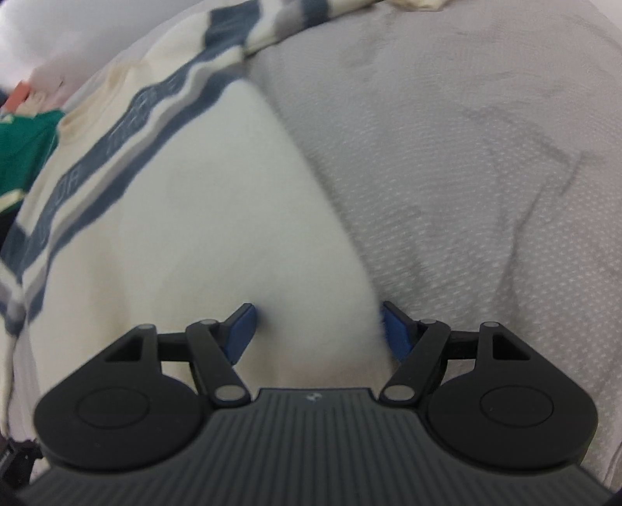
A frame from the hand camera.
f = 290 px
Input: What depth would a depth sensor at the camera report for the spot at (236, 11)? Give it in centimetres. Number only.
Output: 28.5
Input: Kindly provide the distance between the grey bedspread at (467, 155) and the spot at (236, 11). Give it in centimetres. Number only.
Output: 35.7
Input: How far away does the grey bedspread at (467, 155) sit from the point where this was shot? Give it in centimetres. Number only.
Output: 15.7
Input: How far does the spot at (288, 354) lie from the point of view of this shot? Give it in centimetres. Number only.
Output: 13.2
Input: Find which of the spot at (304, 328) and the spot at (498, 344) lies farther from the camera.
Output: spot at (304, 328)
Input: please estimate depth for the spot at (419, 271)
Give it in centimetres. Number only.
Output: 14.4
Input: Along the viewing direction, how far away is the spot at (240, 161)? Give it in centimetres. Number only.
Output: 19.3
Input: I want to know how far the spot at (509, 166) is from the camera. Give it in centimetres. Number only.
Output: 14.6
